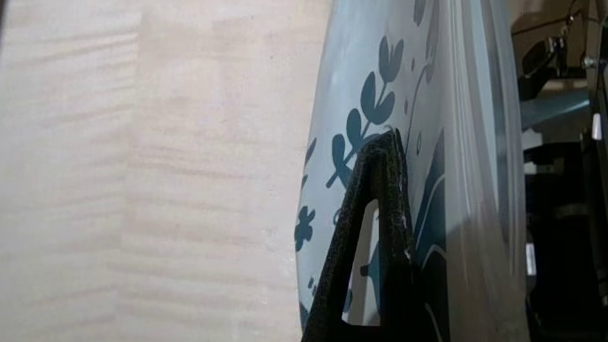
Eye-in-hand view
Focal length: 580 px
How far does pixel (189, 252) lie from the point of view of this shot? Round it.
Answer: 0.28 m
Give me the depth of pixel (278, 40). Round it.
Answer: 0.31 m
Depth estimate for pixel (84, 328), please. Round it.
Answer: 0.28 m
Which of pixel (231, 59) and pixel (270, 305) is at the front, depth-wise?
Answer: pixel (270, 305)
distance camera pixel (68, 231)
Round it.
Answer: 0.29 m
